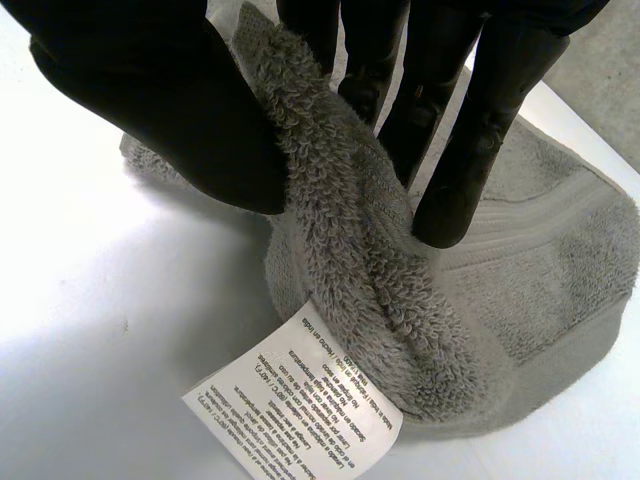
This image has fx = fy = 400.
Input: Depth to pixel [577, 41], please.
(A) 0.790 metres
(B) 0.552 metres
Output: (B)
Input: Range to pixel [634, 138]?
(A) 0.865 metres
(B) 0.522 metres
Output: (B)
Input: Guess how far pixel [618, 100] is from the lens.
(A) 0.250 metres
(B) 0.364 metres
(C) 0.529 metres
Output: (C)
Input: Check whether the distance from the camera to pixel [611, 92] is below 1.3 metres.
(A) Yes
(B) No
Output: (A)
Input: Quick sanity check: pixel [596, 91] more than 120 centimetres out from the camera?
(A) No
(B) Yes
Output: (A)
